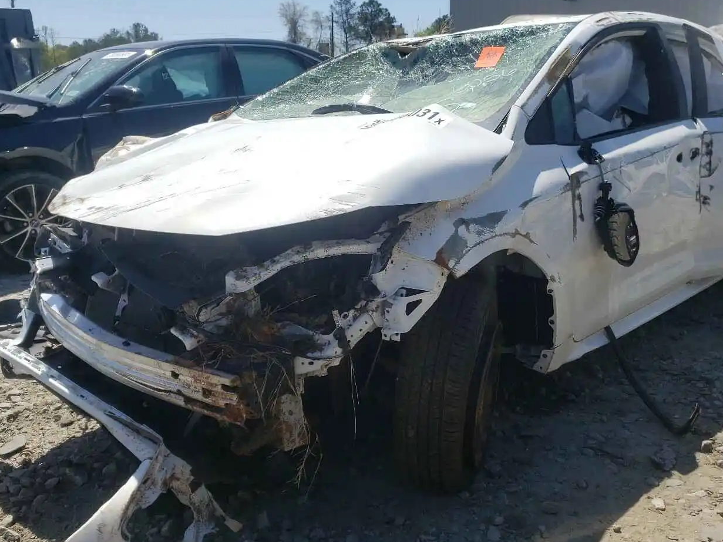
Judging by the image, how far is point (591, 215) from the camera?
2620mm

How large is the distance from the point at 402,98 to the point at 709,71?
1725mm

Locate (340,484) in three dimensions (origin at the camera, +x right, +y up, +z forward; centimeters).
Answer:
(-8, -78, 257)

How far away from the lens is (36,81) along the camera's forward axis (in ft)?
20.7

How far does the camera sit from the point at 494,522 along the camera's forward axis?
2305 millimetres

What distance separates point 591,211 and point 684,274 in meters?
1.00

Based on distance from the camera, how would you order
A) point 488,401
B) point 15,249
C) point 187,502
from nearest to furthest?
point 187,502 → point 488,401 → point 15,249

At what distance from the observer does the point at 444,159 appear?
7.16 feet

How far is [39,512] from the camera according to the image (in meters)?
2.53

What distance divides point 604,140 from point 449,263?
1.14 m

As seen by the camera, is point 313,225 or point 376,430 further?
point 376,430

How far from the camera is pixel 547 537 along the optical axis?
2225 mm

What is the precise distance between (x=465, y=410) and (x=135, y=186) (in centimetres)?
136

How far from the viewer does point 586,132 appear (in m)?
2.83

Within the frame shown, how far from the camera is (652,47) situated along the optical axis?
3257mm

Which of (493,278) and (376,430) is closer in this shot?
(493,278)

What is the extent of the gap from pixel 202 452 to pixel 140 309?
0.52 m

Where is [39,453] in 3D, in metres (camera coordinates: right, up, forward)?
(-1.30, -0.73, 2.90)

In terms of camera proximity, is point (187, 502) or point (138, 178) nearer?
point (187, 502)

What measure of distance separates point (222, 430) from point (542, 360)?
1.21 m

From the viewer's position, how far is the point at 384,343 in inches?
96.4

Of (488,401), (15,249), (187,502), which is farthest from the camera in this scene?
(15,249)

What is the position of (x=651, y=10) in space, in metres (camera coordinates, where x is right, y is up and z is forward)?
(7.37, 6.64, 17.53)
